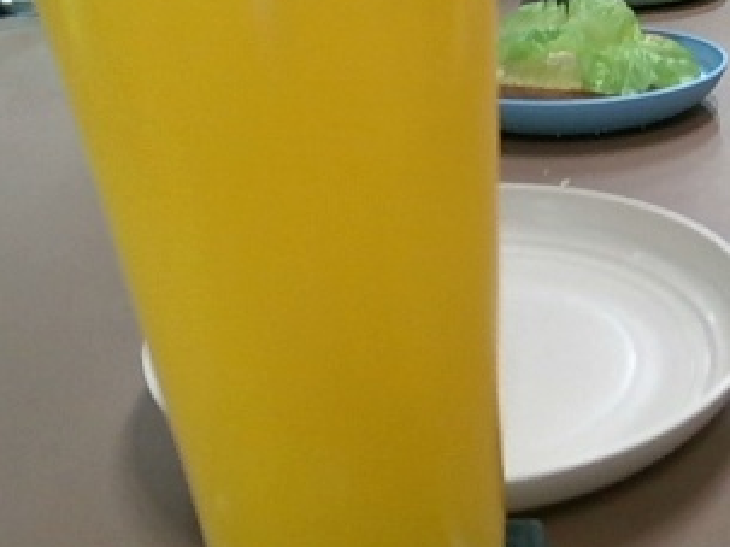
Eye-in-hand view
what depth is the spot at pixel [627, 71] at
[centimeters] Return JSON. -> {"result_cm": 51.8}
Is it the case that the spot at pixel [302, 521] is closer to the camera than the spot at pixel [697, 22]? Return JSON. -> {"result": true}
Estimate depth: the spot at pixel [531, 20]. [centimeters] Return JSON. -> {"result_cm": 58.9}
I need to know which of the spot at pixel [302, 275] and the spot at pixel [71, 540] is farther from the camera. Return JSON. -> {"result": "spot at pixel [71, 540]"}
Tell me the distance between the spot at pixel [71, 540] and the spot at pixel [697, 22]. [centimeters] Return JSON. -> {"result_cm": 67.7}
